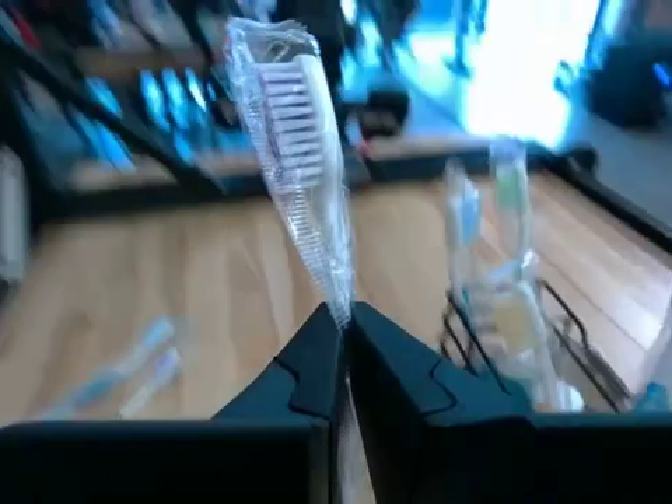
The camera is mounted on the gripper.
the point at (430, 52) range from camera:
433.1 centimetres
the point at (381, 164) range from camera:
67.0 centimetres
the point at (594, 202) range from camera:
62.6 centimetres
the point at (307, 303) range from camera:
45.7 centimetres
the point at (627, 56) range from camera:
288.2 centimetres
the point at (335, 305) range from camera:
10.0 centimetres
